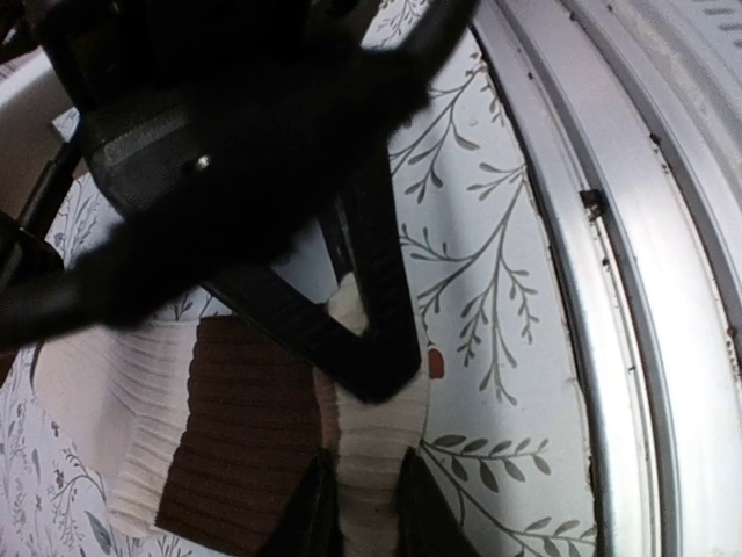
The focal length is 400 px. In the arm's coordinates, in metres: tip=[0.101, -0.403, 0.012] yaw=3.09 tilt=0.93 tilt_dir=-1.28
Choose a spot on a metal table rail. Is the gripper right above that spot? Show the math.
Metal table rail: at (626, 290)
Where the gripper would land: (368, 473)
Offset right in the picture ≈ 0.072 m
Offset up in the picture ≈ 0.042 m
Picture right, in the arm's axes = (cos(yaw), sin(yaw)) = (cos(3.09), sin(3.09)) = (-0.999, 0.052)
Picture up, in the arm's axes = (-sin(yaw), cos(yaw)) = (-0.052, -0.999)
Move = offset right * picture right + offset up * picture up = 0.072 * (-0.999, 0.052) + 0.042 * (-0.052, -0.999) = (-0.074, -0.038) m
New position = tip + move = (0.101, -0.403) + (-0.074, -0.038) = (0.027, -0.441) m
Distance to move = sqrt((-0.074)^2 + (-0.038)^2) = 0.083 m
Lined up (within 0.02 m)? 0.083 >= 0.02, so no
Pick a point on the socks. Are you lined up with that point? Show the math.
Socks: at (371, 464)
Where the gripper would land: (368, 473)
Offset right in the picture ≈ 0.006 m
Offset up in the picture ≈ 0.003 m
Picture right, in the arm's axes = (cos(yaw), sin(yaw)) = (cos(3.09), sin(3.09)) = (-0.999, 0.052)
Picture up, in the arm's axes = (-sin(yaw), cos(yaw)) = (-0.052, -0.999)
Move = offset right * picture right + offset up * picture up = 0.006 * (-0.999, 0.052) + 0.003 * (-0.052, -0.999) = (-0.006, -0.003) m
New position = tip + move = (0.101, -0.403) + (-0.006, -0.003) = (0.095, -0.406) m
Distance to move = sqrt((-0.006)^2 + (-0.003)^2) = 0.007 m
Lined up (within 0.02 m)? 0.007 < 0.02, so yes
